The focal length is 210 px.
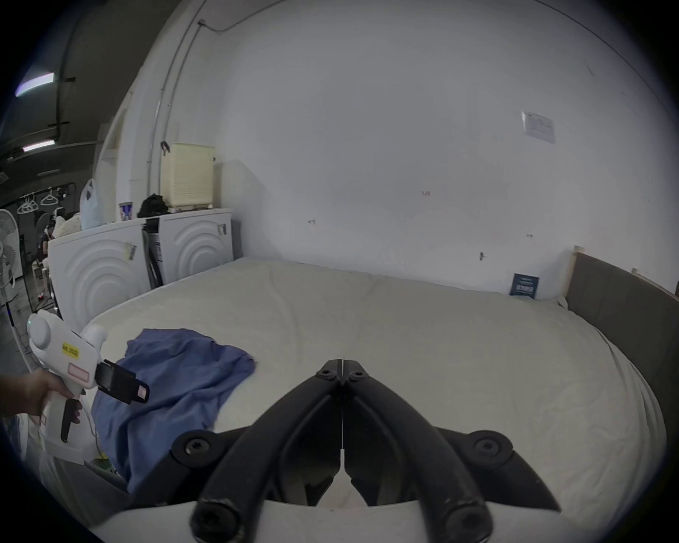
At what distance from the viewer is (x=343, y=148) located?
3.466 feet

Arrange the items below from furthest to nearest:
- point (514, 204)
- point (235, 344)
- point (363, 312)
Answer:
point (514, 204) > point (363, 312) > point (235, 344)

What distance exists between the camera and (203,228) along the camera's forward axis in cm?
110.7

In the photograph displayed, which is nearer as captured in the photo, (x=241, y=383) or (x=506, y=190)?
(x=241, y=383)

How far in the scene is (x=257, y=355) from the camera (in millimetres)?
445

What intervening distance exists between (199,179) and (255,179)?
437mm

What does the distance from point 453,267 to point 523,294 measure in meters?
0.466

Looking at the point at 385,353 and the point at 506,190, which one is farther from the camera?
the point at 506,190

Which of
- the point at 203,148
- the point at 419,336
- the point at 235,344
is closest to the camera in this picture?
the point at 235,344

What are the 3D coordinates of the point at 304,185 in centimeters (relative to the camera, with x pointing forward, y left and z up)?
(120.3, 21.7, 52.2)

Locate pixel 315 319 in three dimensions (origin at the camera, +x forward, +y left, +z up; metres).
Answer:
(0.619, 0.071, -0.145)

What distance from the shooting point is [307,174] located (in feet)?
3.856

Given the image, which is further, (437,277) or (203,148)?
(203,148)

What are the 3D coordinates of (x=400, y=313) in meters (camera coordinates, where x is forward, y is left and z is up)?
(0.679, -0.205, -0.142)

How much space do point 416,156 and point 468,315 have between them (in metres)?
0.804

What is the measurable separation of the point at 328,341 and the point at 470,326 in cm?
46.7

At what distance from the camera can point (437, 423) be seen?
0.283 m

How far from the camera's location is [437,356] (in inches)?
18.19

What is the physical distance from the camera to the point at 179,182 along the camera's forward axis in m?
1.073

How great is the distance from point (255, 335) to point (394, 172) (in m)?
0.981

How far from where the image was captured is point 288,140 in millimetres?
1159

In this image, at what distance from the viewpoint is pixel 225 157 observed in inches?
54.46

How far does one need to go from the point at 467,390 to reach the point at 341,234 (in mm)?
1001
